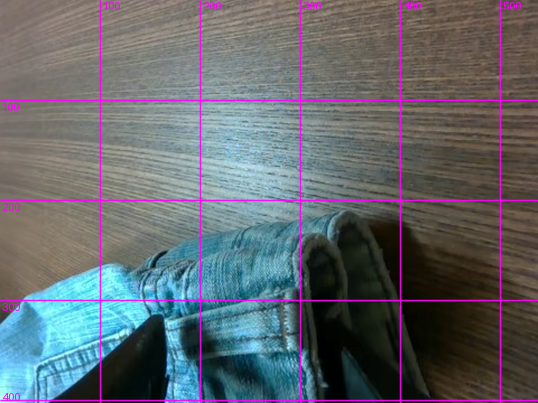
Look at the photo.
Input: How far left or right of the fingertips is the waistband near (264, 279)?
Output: 0.4 cm right
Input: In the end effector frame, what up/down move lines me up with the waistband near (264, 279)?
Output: 2.0 cm up
